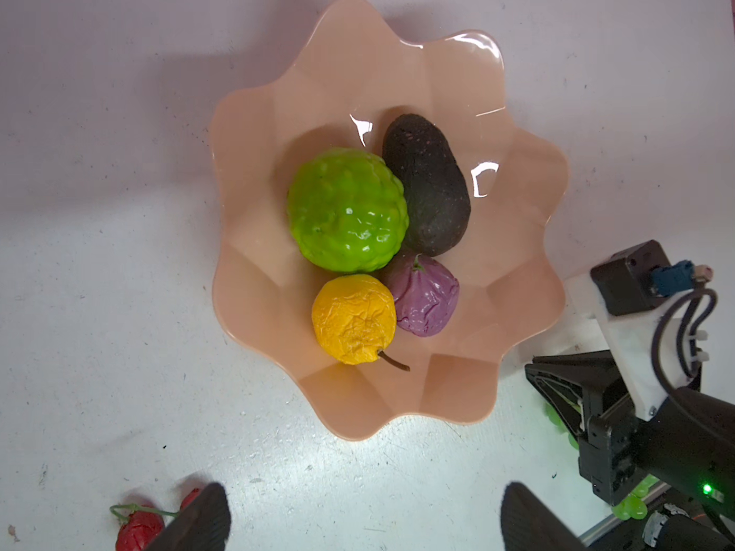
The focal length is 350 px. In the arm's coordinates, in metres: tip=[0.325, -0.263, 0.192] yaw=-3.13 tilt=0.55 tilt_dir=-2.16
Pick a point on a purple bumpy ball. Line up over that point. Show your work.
Purple bumpy ball: at (424, 295)
Spot straight below the gripper: (278, 373)
Error right in the image ≈ 0.086 m
Error up in the image ≈ 0.054 m
Image right, in the arm's axes = (cos(yaw), sin(yaw)) = (cos(-3.13), sin(-3.13)) = (-1.000, -0.012)
Image up, in the arm's axes = (-sin(yaw), cos(yaw)) = (0.012, -1.000)
Move = error right · image right + error up · image up = 0.086 · (-1.000, -0.012) + 0.054 · (0.012, -1.000) = (-0.085, -0.055) m
Target = tip + move = (0.325, -0.263) + (-0.085, -0.055) = (0.240, -0.318) m
Distance to move = √((-0.085)² + (-0.055)²) = 0.101 m
Lined up before the move (within 0.02 m)? 0.101 ≥ 0.02, so no
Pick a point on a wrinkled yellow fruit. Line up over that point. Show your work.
Wrinkled yellow fruit: at (354, 320)
Spot straight below the gripper: (278, 373)
Error right in the image ≈ 0.034 m
Error up in the image ≈ 0.041 m
Image right, in the arm's axes = (cos(yaw), sin(yaw)) = (cos(-3.13), sin(-3.13)) = (-1.000, -0.012)
Image up, in the arm's axes = (-sin(yaw), cos(yaw)) = (0.012, -1.000)
Move = error right · image right + error up · image up = 0.034 · (-1.000, -0.012) + 0.041 · (0.012, -1.000) = (-0.034, -0.041) m
Target = tip + move = (0.325, -0.263) + (-0.034, -0.041) = (0.291, -0.304) m
Distance to move = √((-0.034)² + (-0.041)²) = 0.053 m
Lined up before the move (within 0.02 m)? 0.053 ≥ 0.02, so no
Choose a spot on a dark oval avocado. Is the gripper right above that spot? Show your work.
Dark oval avocado: at (428, 183)
Spot straight below the gripper: (278, 373)
Error right in the image ≈ 0.088 m
Error up in the image ≈ 0.122 m
Image right, in the arm's axes = (cos(yaw), sin(yaw)) = (cos(-3.13), sin(-3.13)) = (-1.000, -0.012)
Image up, in the arm's axes = (-sin(yaw), cos(yaw)) = (0.012, -1.000)
Move = error right · image right + error up · image up = 0.088 · (-1.000, -0.012) + 0.122 · (0.012, -1.000) = (-0.087, -0.123) m
Target = tip + move = (0.325, -0.263) + (-0.087, -0.123) = (0.238, -0.386) m
Distance to move = √((-0.087)² + (-0.123)²) = 0.151 m
Lined up (within 0.02 m)? 0.151 ≥ 0.02, so no
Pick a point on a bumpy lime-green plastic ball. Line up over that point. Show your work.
Bumpy lime-green plastic ball: at (345, 211)
Spot straight below the gripper: (278, 373)
Error right in the image ≈ 0.028 m
Error up in the image ≈ 0.098 m
Image right, in the arm's axes = (cos(yaw), sin(yaw)) = (cos(-3.13), sin(-3.13)) = (-1.000, -0.012)
Image up, in the arm's axes = (-sin(yaw), cos(yaw)) = (0.012, -1.000)
Move = error right · image right + error up · image up = 0.028 · (-1.000, -0.012) + 0.098 · (0.012, -1.000) = (-0.027, -0.098) m
Target = tip + move = (0.325, -0.263) + (-0.027, -0.098) = (0.298, -0.361) m
Distance to move = √((-0.027)² + (-0.098)²) = 0.102 m
Lined up before the move (within 0.02 m)? 0.102 ≥ 0.02, so no
